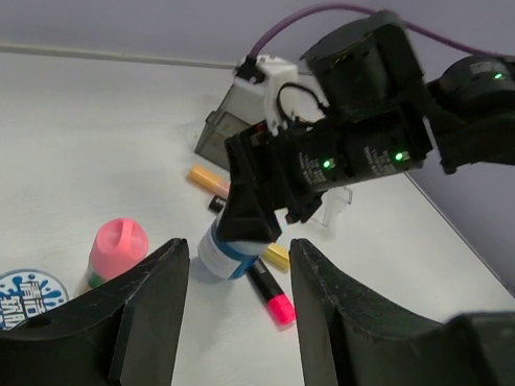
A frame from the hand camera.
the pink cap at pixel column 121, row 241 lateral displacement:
9 cm to the left.
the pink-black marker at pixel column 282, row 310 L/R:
Right.
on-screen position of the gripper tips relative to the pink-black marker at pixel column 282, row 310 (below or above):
Above.
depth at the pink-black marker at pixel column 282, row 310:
48 cm.
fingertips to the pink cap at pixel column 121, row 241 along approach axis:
9 cm.
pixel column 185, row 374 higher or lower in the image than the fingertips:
Lower.
